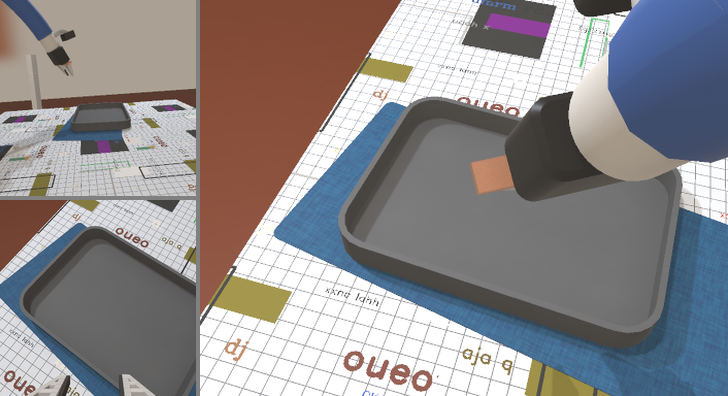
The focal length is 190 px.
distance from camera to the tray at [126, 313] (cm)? Close to 30 cm.
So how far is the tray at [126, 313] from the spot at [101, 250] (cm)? About 13 cm.
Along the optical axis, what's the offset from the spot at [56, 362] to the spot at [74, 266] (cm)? 6 cm, approximately.
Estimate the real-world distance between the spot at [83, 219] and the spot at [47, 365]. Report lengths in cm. I'd say 28 cm.
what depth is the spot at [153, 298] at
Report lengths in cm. I'd estimate 31 cm.
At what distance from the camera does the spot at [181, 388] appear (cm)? Somewhere near 25 cm.
